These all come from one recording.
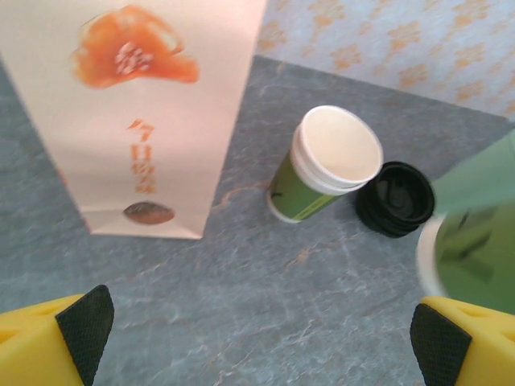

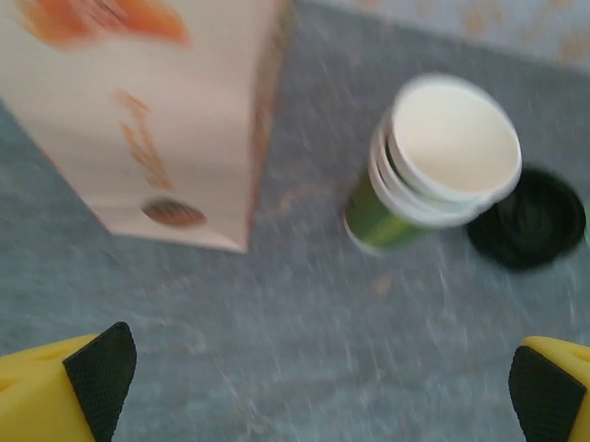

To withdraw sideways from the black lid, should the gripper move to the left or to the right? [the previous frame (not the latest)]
Left.
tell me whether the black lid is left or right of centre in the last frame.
Right.
